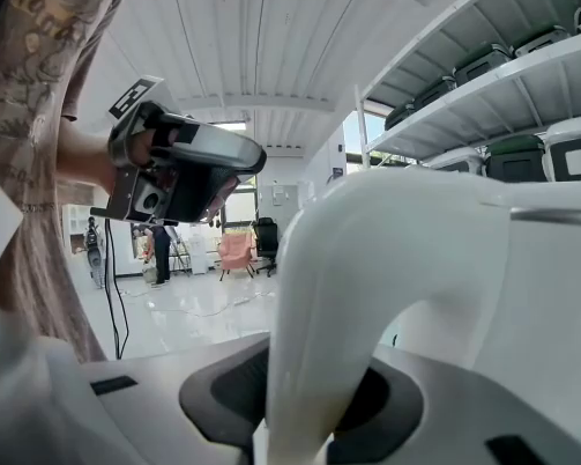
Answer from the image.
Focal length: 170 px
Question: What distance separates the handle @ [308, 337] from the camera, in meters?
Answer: 0.051 meters.

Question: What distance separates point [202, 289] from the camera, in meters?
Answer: 2.958 meters.

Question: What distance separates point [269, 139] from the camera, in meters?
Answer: 3.872 meters.

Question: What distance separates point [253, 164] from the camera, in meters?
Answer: 0.144 meters.

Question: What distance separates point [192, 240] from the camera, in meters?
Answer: 3.801 meters.

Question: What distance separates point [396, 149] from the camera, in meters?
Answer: 1.069 meters.

